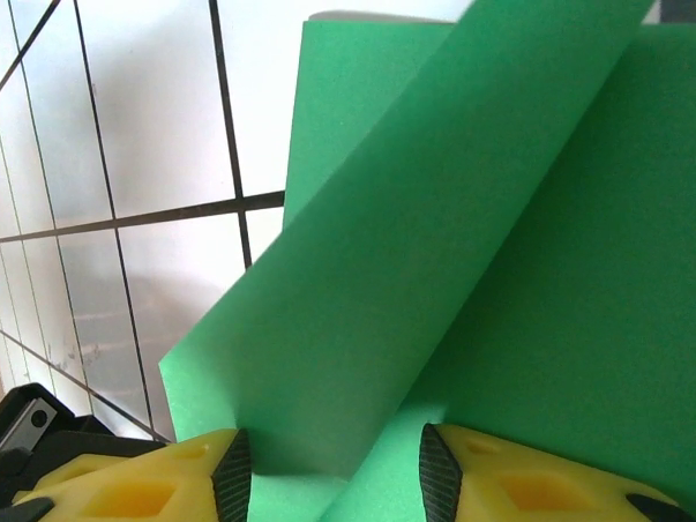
In the wrist camera image, does the gripper need to move up or down to point straight at the green sheet located at (x=307, y=357)? Up.
What is the current distance between the fingertips and the green paper located at (x=566, y=357)? Roughly is fine. 2 inches.
Estimate how far from the lens the green sheet located at (x=307, y=357) is. Roughly is fine. 3 inches.
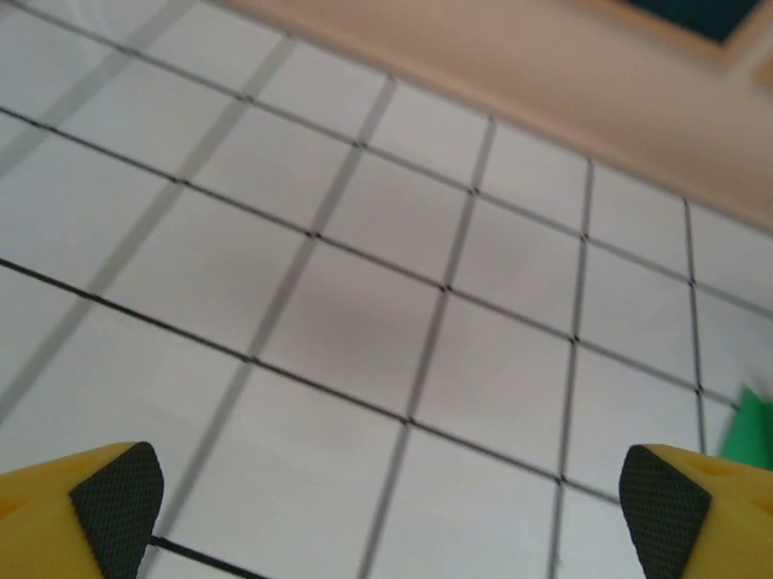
What is the current distance between the fingertips and the green paper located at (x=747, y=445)? Roughly is fine. 14 inches.
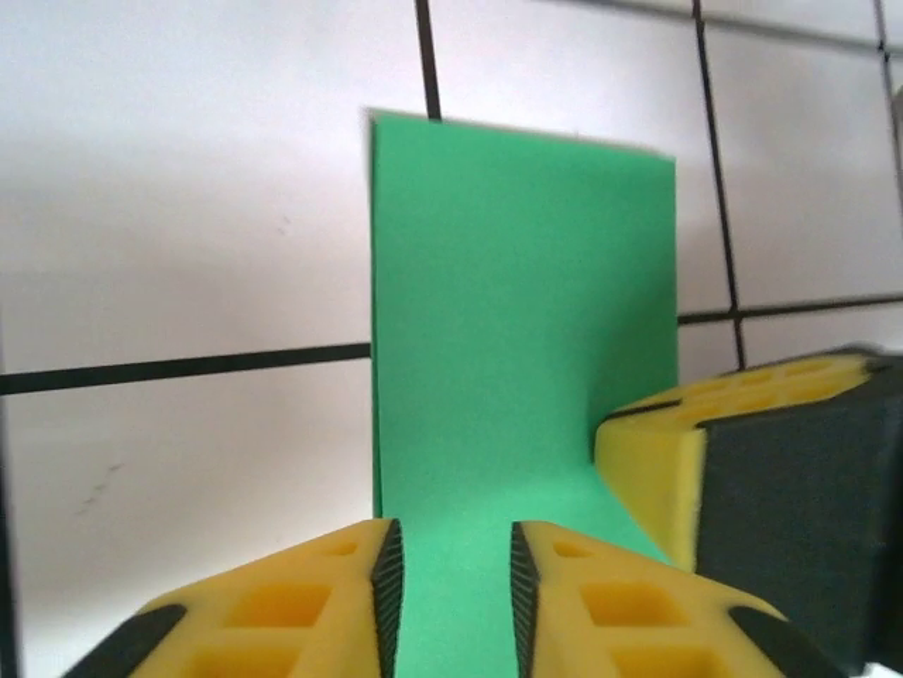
What is the current distance between the fingertips and the green paper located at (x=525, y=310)? Roughly is fine. 3 inches.
